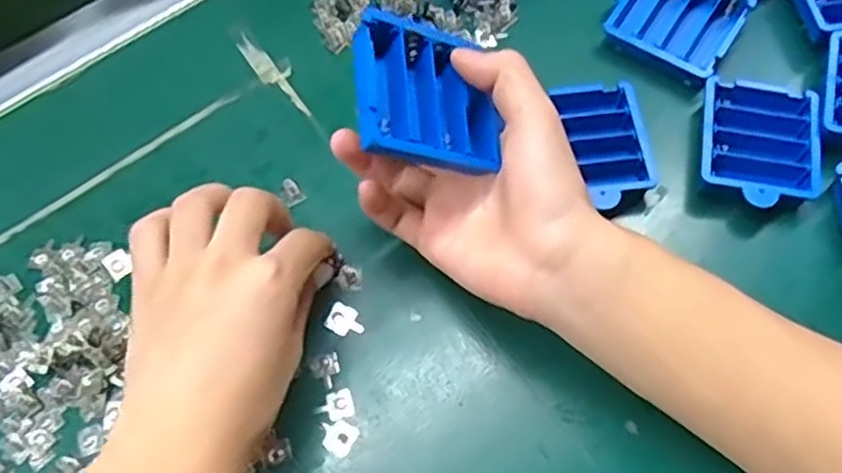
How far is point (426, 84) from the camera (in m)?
0.317
